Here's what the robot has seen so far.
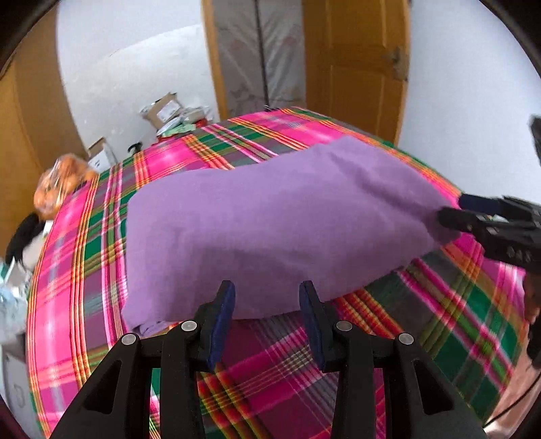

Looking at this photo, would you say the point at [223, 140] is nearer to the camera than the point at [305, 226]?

No.

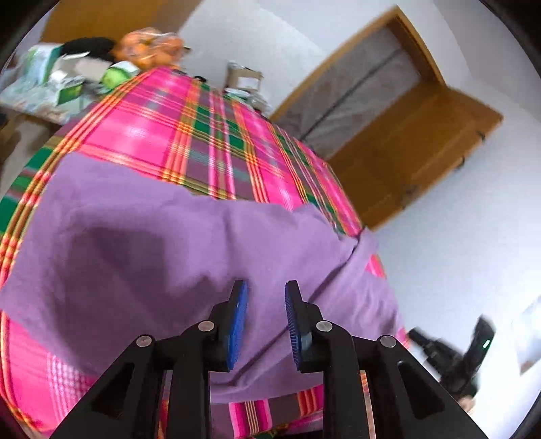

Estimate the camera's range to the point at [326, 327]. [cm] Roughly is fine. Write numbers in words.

Eight centimetres.

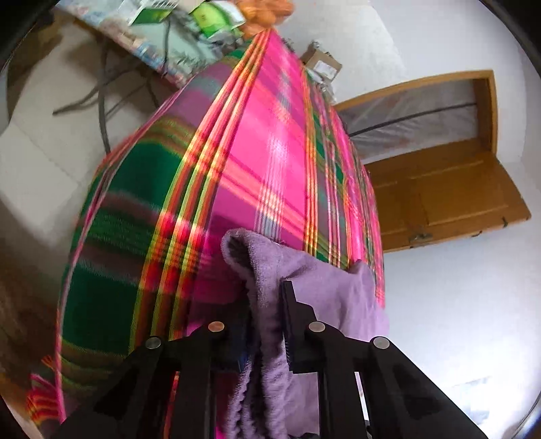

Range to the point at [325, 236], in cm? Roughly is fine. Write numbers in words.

Twenty-six centimetres.

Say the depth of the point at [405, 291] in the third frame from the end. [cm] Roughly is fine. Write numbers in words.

Sixteen centimetres.

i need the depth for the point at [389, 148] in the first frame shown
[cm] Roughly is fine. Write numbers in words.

Thirty-five centimetres.

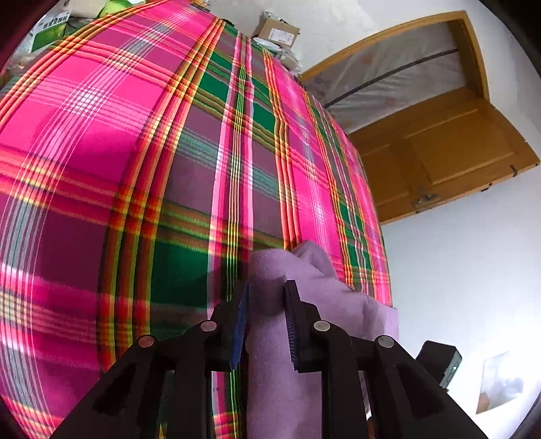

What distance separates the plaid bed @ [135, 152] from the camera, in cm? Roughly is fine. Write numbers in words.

Eleven centimetres.

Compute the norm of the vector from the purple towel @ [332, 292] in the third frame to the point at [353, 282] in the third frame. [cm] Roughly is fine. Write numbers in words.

Six centimetres.

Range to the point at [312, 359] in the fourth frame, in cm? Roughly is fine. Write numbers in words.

Seven centimetres.

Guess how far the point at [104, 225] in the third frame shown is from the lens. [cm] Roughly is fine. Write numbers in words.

Seven centimetres.

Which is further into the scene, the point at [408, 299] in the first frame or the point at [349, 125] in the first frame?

The point at [349, 125] in the first frame.

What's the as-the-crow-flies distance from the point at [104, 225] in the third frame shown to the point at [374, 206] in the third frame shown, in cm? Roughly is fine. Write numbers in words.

Eighty-four centimetres.

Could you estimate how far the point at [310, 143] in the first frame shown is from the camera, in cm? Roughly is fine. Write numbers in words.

Thirty-six centimetres.

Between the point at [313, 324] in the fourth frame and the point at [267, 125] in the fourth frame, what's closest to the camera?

The point at [313, 324] in the fourth frame.

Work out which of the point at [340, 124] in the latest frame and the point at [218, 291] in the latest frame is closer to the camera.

The point at [218, 291] in the latest frame.

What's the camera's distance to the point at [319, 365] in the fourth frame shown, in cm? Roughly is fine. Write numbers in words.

Seven centimetres.

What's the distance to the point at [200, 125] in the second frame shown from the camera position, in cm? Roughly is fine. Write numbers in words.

Thirty-three centimetres.

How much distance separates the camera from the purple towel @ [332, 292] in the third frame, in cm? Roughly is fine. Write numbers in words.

Twenty-two centimetres.

